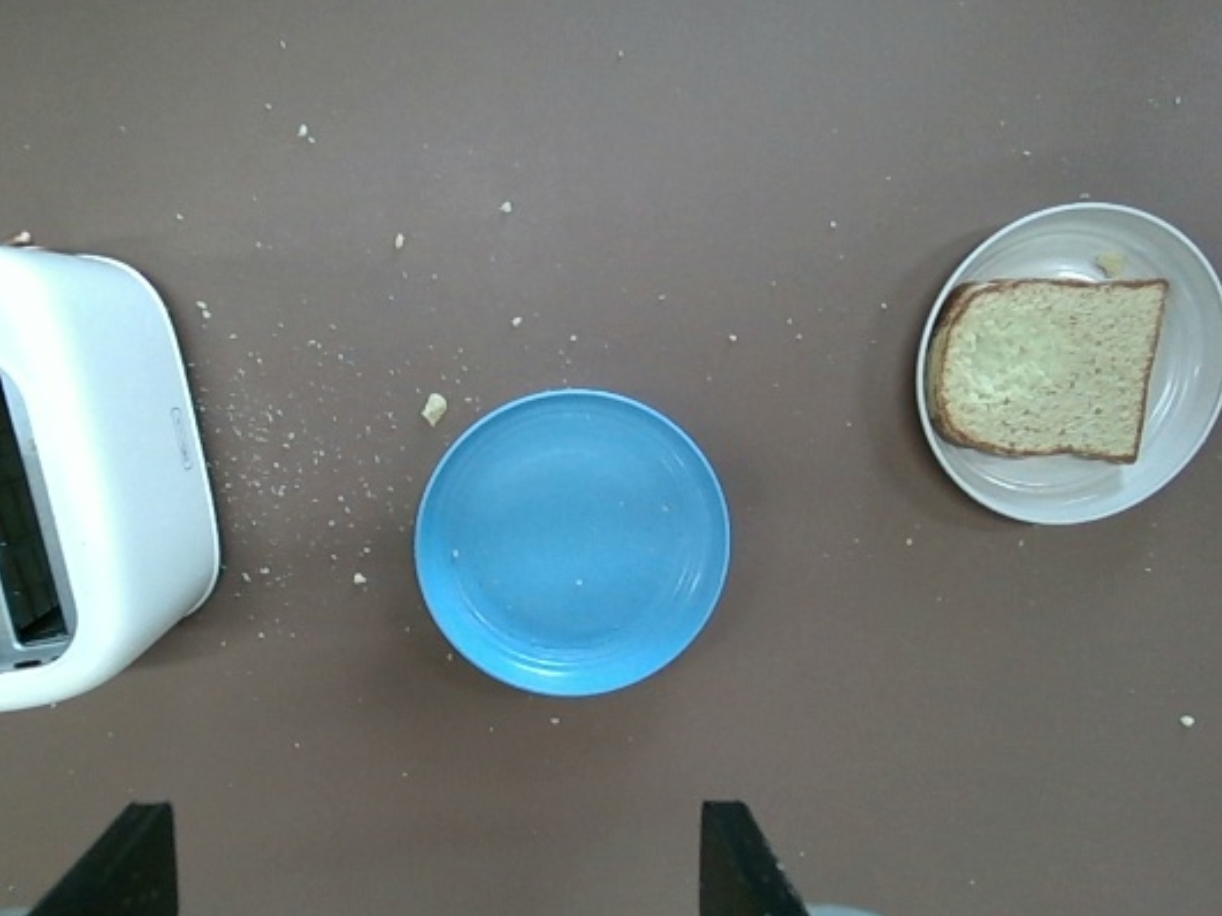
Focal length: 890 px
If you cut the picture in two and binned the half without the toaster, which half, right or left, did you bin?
right
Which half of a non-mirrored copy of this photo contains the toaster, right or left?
left
